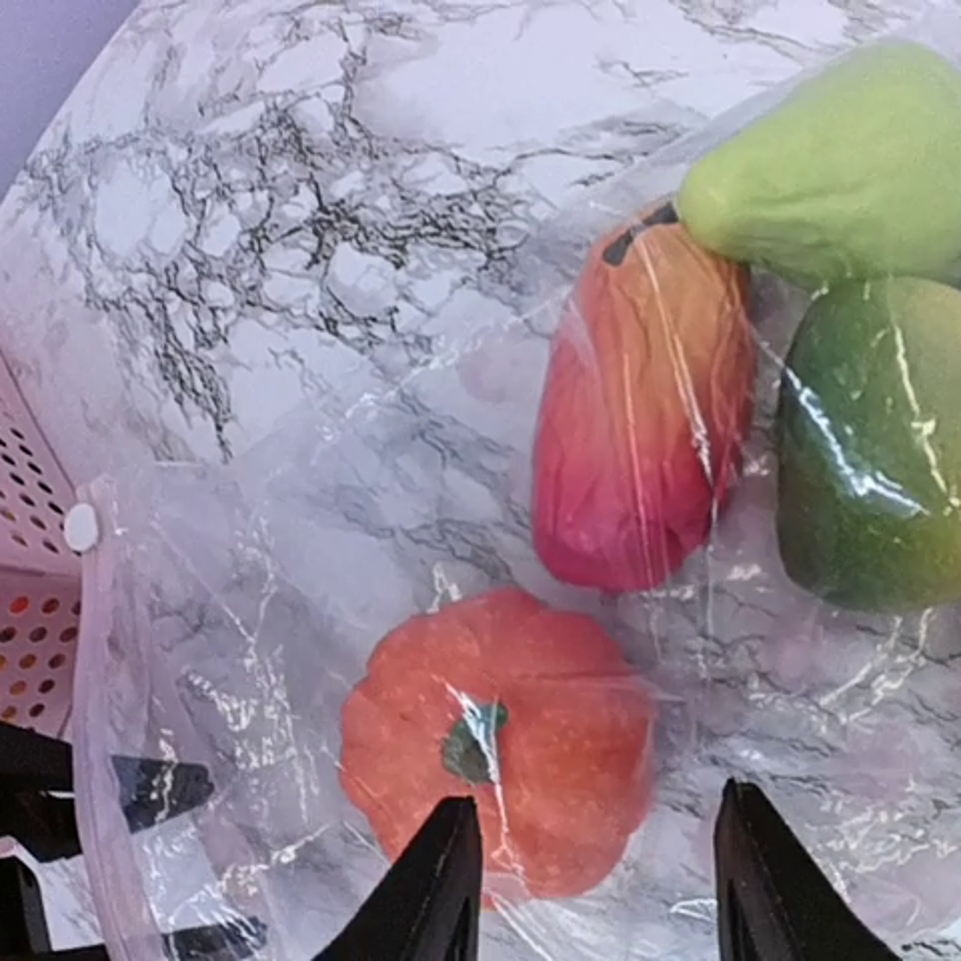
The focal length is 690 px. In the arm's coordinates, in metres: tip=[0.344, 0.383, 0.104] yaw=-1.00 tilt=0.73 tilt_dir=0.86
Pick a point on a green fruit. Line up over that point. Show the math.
Green fruit: at (907, 415)
Going straight down, the gripper lands at: (660, 753)
Offset right in the picture ≈ 0.054 m
Offset up in the picture ≈ 0.066 m
Picture right, in the arm's axes = (cos(yaw), sin(yaw)) = (cos(-1.00), sin(-1.00)) = (0.540, -0.841)
Picture up, in the arm's axes = (-sin(yaw), cos(yaw)) = (0.841, 0.540)
Move = offset right * picture right + offset up * picture up = 0.054 * (0.540, -0.841) + 0.066 * (0.841, 0.540) = (0.085, -0.010) m
New position = tip + move = (0.344, 0.383) + (0.085, -0.010) = (0.429, 0.373) m
Length of the move = sqrt(0.085^2 + (-0.010)^2) = 0.086 m
Lined up before the move (within 0.02 m)? 0.086 >= 0.02, so no
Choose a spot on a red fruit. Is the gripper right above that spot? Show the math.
Red fruit: at (649, 381)
Going straight down, the gripper lands at: (660, 753)
Offset right in the picture ≈ 0.003 m
Offset up in the picture ≈ 0.084 m
Picture right, in the arm's axes = (cos(yaw), sin(yaw)) = (cos(-1.00), sin(-1.00)) = (0.540, -0.841)
Picture up, in the arm's axes = (-sin(yaw), cos(yaw)) = (0.841, 0.540)
Move = offset right * picture right + offset up * picture up = 0.003 * (0.540, -0.841) + 0.084 * (0.841, 0.540) = (0.072, 0.043) m
New position = tip + move = (0.344, 0.383) + (0.072, 0.043) = (0.416, 0.426) m
Length of the move = sqrt(0.072^2 + 0.043^2) = 0.084 m
Lined up (within 0.02 m)? 0.084 >= 0.02, so no
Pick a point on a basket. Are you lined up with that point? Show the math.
Basket: at (23, 579)
Going straight down, the gripper lands at: (660, 753)
Offset right in the picture ≈ -0.213 m
Offset up in the picture ≈ 0.037 m
Picture right, in the arm's axes = (cos(yaw), sin(yaw)) = (cos(-1.00), sin(-1.00)) = (0.540, -0.841)
Picture up, in the arm's axes = (-sin(yaw), cos(yaw)) = (0.841, 0.540)
Move = offset right * picture right + offset up * picture up = -0.213 * (0.540, -0.841) + 0.037 * (0.841, 0.540) = (-0.084, 0.199) m
New position = tip + move = (0.344, 0.383) + (-0.084, 0.199) = (0.260, 0.582) m
Length of the move = sqrt((-0.084)^2 + 0.199^2) = 0.216 m
Lined up (within 0.02 m)? 0.216 >= 0.02, so no
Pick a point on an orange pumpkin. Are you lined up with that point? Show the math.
Orange pumpkin: at (499, 699)
Going straight down, the gripper lands at: (660, 753)
Offset right in the picture ≈ -0.030 m
Offset up in the picture ≈ 0.014 m
Picture right, in the arm's axes = (cos(yaw), sin(yaw)) = (cos(-1.00), sin(-1.00)) = (0.540, -0.841)
Picture up, in the arm's axes = (-sin(yaw), cos(yaw)) = (0.841, 0.540)
Move = offset right * picture right + offset up * picture up = -0.030 * (0.540, -0.841) + 0.014 * (0.841, 0.540) = (-0.004, 0.033) m
New position = tip + move = (0.344, 0.383) + (-0.004, 0.033) = (0.340, 0.416) m
Length of the move = sqrt((-0.004)^2 + 0.033^2) = 0.033 m
Lined up (within 0.02 m)? 0.033 >= 0.02, so no
